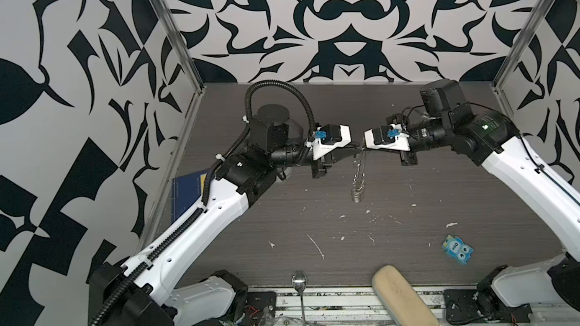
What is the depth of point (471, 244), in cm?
84.0
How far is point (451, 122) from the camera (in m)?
0.54
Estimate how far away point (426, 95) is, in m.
0.57
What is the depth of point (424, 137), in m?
0.59
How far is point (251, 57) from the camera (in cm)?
118.4
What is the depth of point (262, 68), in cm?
121.6
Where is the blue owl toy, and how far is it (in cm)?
(455, 246), 83.4 cm
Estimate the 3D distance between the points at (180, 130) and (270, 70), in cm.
39.6
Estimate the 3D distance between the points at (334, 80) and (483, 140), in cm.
83.2
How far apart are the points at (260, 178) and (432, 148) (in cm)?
32.1
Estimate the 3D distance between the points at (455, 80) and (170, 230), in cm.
50.2
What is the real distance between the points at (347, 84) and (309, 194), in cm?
48.1
